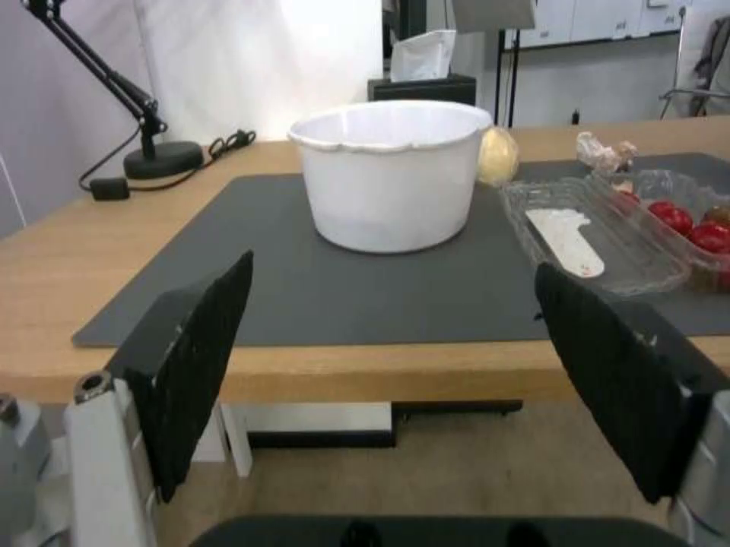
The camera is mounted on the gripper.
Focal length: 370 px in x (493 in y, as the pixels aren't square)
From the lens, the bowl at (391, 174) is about 33.7 centimeters away.
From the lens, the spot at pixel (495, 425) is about 124.4 centimeters away.
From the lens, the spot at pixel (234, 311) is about 11.2 centimeters away.
